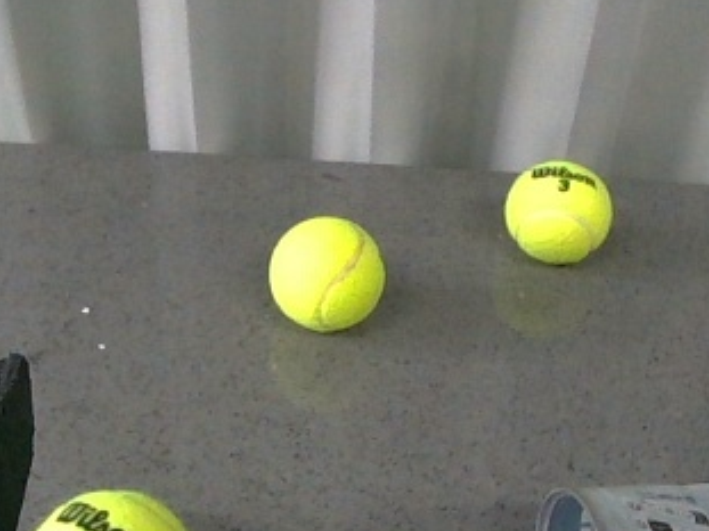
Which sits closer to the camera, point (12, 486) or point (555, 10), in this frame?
point (12, 486)

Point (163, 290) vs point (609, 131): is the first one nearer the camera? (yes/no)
yes

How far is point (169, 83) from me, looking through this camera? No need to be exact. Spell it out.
twenty-seven inches

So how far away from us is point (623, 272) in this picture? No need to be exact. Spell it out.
twenty-five inches

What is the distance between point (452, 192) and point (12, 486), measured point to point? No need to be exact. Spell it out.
twenty-four inches

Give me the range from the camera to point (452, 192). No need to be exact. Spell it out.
twenty-seven inches

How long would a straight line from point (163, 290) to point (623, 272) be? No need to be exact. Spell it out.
twelve inches

